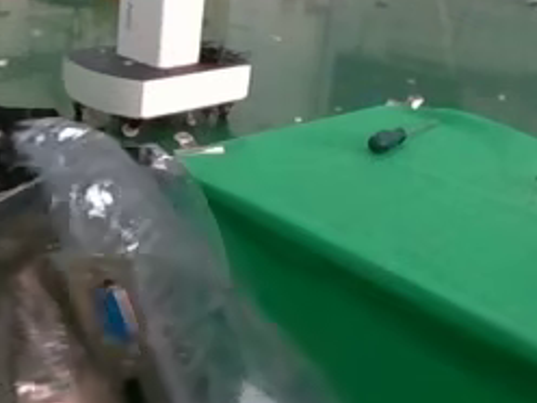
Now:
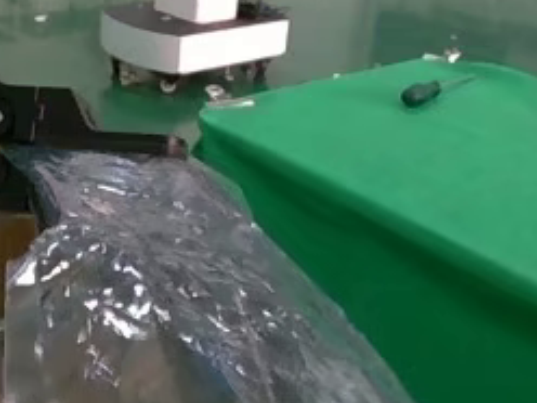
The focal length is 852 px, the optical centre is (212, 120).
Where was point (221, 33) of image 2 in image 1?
[184, 78]
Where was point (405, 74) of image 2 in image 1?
[371, 121]
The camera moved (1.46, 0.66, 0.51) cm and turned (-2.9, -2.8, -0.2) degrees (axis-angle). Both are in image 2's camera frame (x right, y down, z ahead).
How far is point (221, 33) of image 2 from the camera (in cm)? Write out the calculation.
Match in image 1: (184, 78)
Lens distortion: small
Corrected for the turn = (184, 78) rotated by (2.9, 2.8, 0.2) degrees = (226, 35)
Parallax in x = 226 - 221 = 5 px, too small to triangulate
Depth: about 321.3 cm
